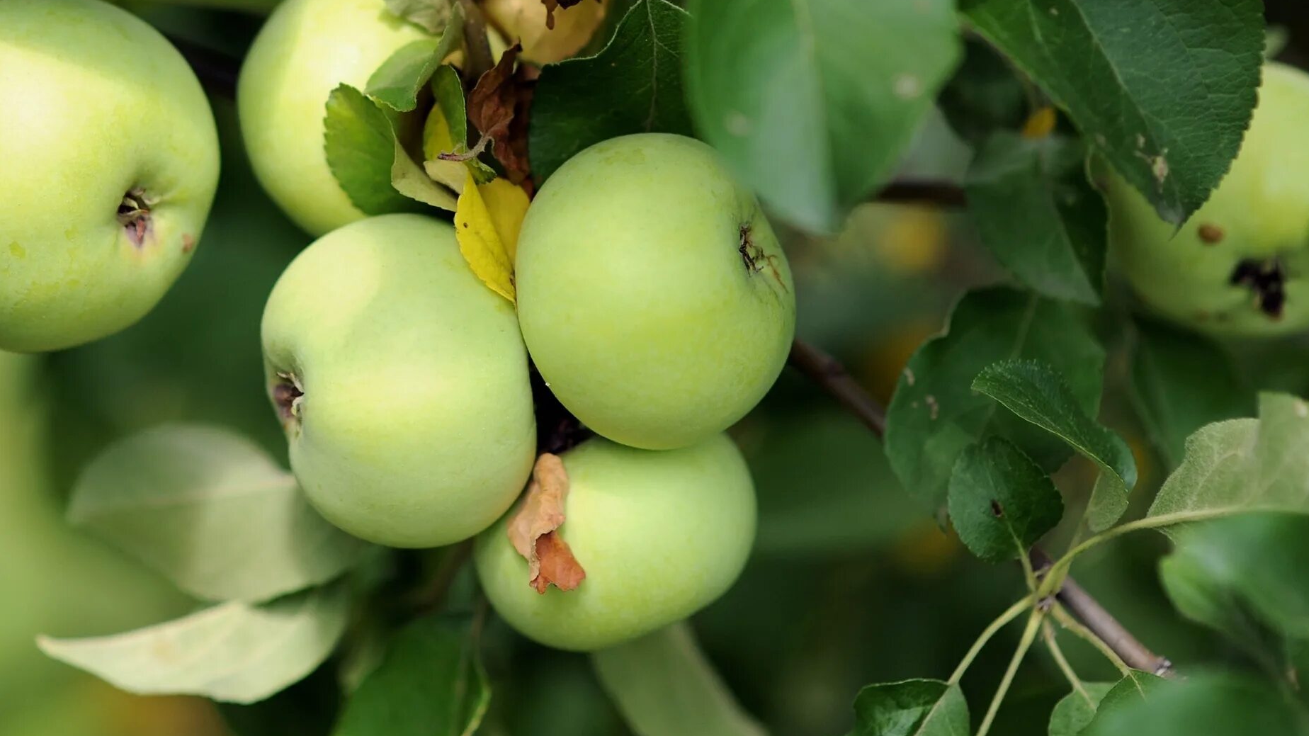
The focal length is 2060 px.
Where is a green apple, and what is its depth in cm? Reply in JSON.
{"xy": [42, 170], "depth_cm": 38.8}
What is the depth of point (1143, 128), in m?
0.38
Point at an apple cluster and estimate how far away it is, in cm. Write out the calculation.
Position in the image: (469, 355)
Edge pixels: (246, 56), (731, 584)
Span in pixels = sqrt((731 - 246)**2 + (584 - 56)**2) = 717 px
True span ~ 13.8 cm
Distance = focal length * true span / span in pixels = 2060 * 13.8 / 717 = 39.6 cm
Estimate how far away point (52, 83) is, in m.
0.39
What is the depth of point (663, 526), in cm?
40.1
